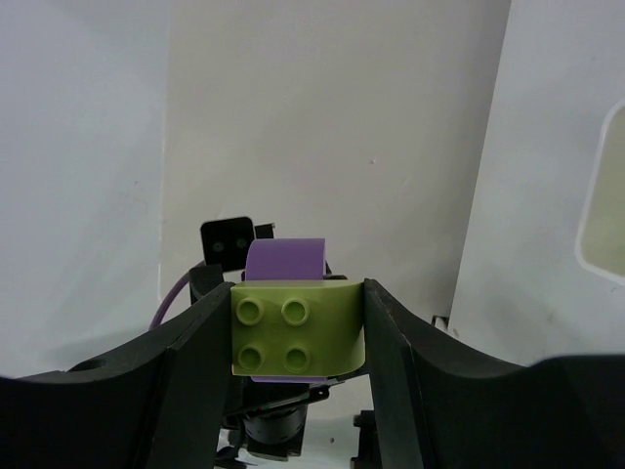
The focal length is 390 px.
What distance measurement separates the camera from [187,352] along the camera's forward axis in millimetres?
86

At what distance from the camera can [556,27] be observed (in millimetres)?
416

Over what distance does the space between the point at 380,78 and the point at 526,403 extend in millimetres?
691

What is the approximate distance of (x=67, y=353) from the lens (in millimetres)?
836

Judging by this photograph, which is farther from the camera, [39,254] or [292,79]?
[39,254]

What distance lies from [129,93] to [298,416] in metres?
0.657

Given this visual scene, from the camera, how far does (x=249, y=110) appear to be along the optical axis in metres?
0.685

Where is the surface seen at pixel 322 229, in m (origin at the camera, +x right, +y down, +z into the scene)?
(0.016, -0.015, 0.724)

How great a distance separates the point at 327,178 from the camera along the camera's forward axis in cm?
70.2

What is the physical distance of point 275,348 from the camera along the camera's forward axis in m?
0.129

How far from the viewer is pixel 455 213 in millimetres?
701

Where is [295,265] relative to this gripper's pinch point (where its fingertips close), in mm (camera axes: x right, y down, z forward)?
(-2, -8, 2)

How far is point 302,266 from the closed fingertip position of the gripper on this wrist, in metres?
0.008

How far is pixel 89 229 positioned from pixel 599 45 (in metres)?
0.839

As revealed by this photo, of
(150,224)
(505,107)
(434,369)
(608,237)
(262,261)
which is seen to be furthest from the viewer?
(150,224)

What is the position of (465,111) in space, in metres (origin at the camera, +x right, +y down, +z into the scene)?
(0.260, -0.216, 0.660)

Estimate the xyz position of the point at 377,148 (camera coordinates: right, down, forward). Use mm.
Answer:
(112, -158, 684)

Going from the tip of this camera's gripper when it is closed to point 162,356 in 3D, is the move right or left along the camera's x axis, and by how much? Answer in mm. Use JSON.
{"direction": "left", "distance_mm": 26}

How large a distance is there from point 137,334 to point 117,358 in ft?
2.727

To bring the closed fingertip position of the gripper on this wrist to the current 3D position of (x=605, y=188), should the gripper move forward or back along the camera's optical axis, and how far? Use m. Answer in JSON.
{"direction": "forward", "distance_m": 0.076}

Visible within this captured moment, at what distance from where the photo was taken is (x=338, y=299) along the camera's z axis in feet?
0.422

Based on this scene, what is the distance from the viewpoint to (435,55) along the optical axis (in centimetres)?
64.4

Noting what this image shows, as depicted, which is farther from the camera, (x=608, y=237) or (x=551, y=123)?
(x=551, y=123)

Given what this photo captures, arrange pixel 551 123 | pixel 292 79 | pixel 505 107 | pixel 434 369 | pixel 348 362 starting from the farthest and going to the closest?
pixel 292 79 → pixel 505 107 → pixel 551 123 → pixel 348 362 → pixel 434 369

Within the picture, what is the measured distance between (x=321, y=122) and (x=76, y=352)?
71.5 cm

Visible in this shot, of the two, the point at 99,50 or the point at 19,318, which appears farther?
the point at 19,318

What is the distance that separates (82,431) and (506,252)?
1.635ft
